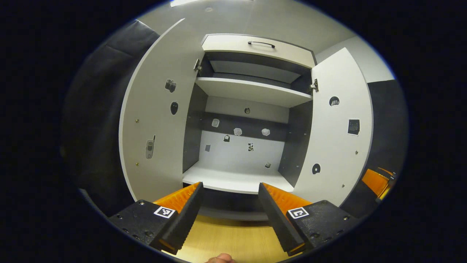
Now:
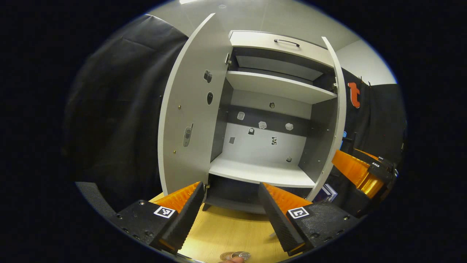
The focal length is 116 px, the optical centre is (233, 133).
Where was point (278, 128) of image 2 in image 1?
[254, 133]
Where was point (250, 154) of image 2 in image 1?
[226, 162]
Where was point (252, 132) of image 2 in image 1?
[228, 139]
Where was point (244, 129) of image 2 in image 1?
[219, 136]
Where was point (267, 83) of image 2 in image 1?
[239, 88]
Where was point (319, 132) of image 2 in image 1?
[297, 136]
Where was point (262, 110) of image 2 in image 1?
[237, 116]
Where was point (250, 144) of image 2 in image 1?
[226, 152]
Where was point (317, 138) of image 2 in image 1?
[295, 142]
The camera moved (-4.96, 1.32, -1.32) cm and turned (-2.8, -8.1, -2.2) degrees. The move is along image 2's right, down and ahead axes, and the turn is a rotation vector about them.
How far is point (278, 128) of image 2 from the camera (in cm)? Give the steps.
Same point in image 1: (254, 133)
Lens distortion: small
Corrected for the turn = (254, 133) rotated by (2.8, 8.1, 2.2) degrees = (272, 128)
Parallax in x = 272 - 278 = -6 px, too small to triangulate
Depth by eye ≈ 62.2 cm
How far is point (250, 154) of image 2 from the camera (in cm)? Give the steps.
Same point in image 1: (226, 162)
Lens distortion: too large to triangulate
Depth by eye ≈ 66.9 cm
